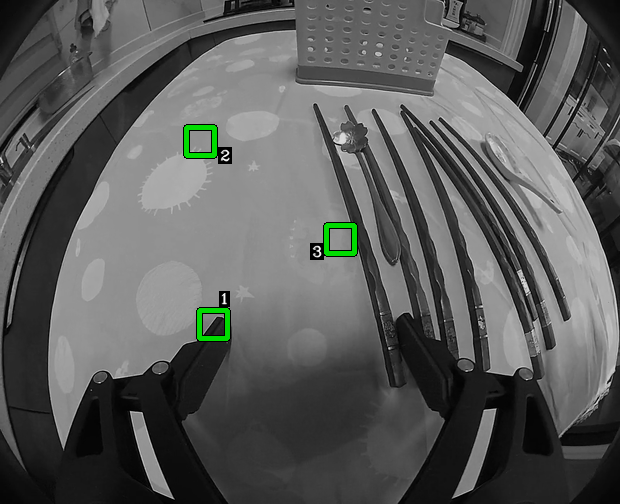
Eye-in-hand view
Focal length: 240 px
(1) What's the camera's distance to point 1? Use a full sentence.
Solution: From the viewpoint of this photo, point 1 is 103 millimetres away.
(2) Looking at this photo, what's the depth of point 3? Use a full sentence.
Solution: By my estimate, point 3 is 140 millimetres from the camera.
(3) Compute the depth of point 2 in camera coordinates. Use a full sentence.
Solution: Point 2 lies at roughly 186 millimetres from the camera.
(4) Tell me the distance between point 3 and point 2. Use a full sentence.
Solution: A string stretched from point 3 to point 2 would measure 157 millimetres.
